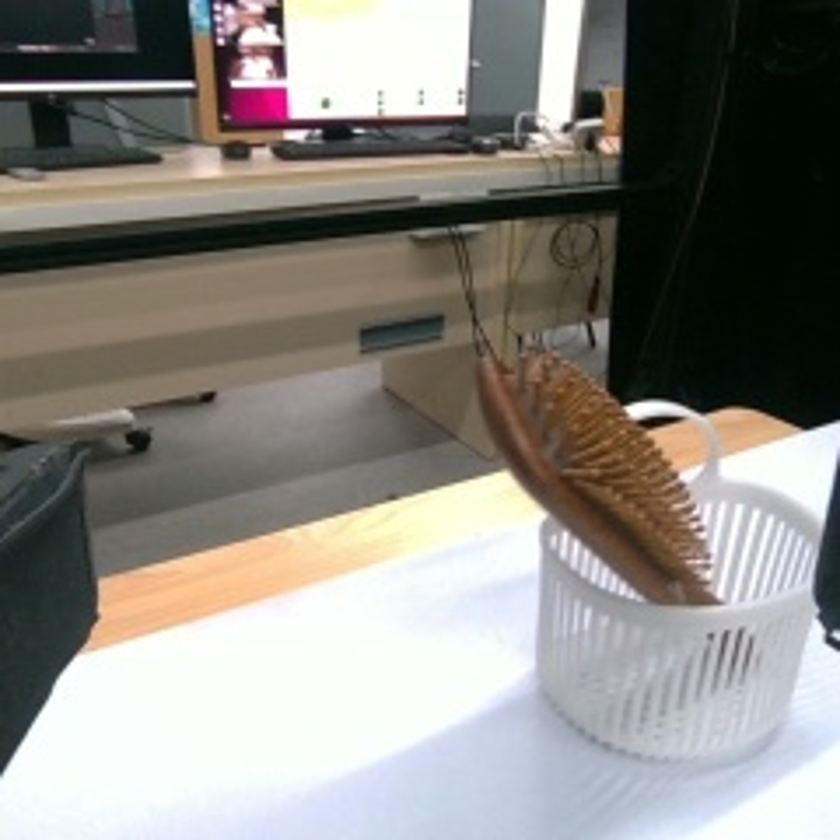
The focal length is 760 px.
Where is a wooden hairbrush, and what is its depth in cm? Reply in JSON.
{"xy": [586, 460], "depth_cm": 27.0}
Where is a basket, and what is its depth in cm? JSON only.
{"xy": [666, 677], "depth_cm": 32.3}
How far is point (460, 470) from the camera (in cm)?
185.9
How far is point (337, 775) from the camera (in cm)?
34.1
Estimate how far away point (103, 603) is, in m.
0.484
